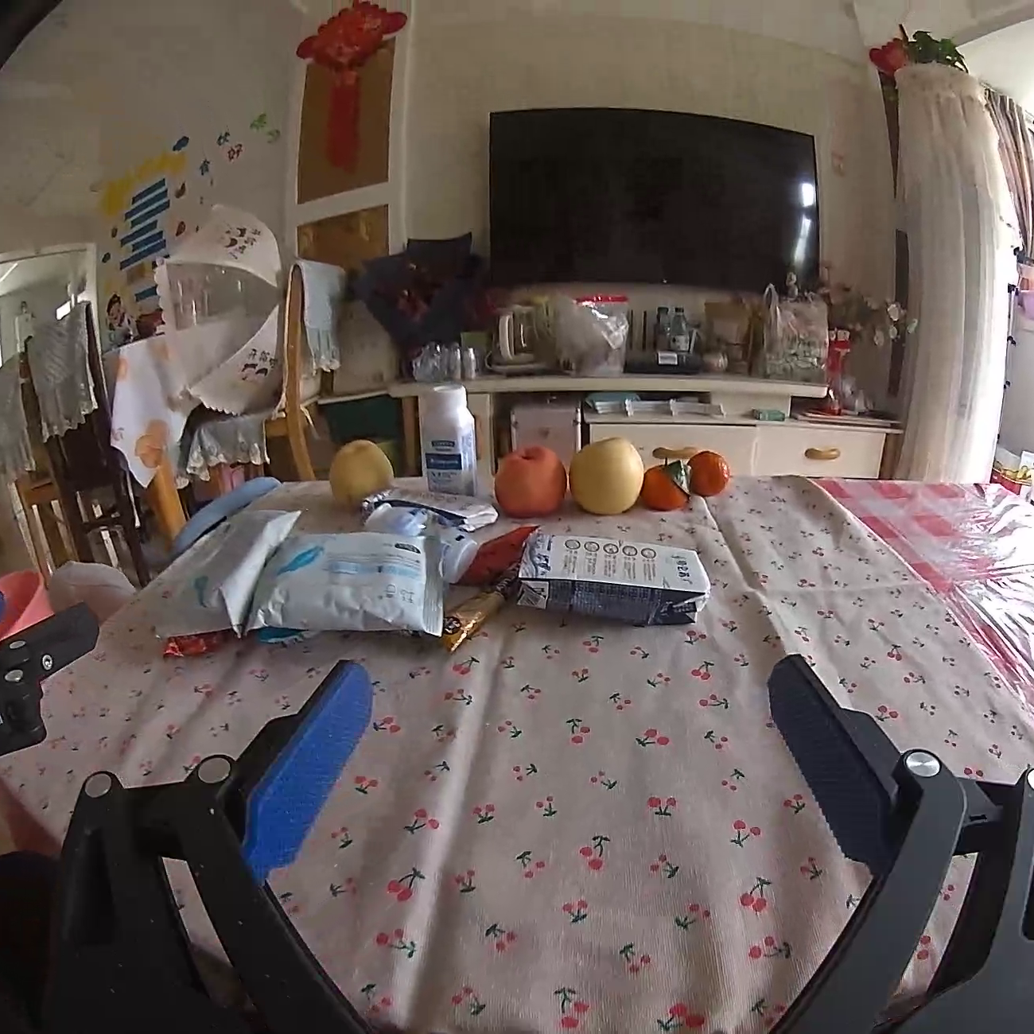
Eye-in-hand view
Question: Which lies at the greater depth: the cherry-print tablecloth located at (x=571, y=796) or the red wrapper located at (x=193, y=643)?
Answer: the red wrapper

Question: Which lies at the greater depth: the white bottle or the gold wrapper located at (x=476, y=613)?
Answer: the white bottle

Question: Which lies at the greater depth: the small red packet or the dark grey-and-white pouch?
Answer: the small red packet

Question: Length of the dark grey-and-white pouch (longest side)?
Answer: 130 millimetres

